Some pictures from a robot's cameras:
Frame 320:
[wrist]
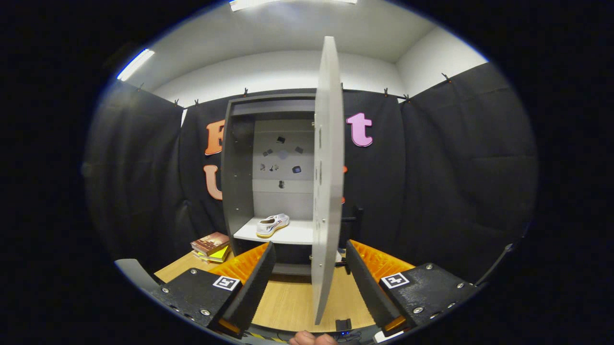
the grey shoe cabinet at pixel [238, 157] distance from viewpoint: 0.66 meters
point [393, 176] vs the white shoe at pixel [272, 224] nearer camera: the white shoe at pixel [272, 224]
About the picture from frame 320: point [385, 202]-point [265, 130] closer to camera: point [265, 130]
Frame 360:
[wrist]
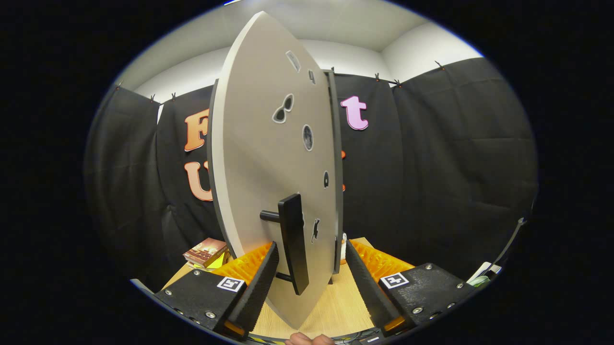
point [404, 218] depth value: 1.02 meters
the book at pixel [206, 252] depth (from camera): 0.61 meters
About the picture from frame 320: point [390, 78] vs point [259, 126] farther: point [390, 78]
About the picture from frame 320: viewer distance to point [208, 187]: 1.08 meters
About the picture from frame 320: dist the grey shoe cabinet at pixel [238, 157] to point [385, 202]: 1.00 meters
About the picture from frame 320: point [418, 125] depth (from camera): 0.92 meters
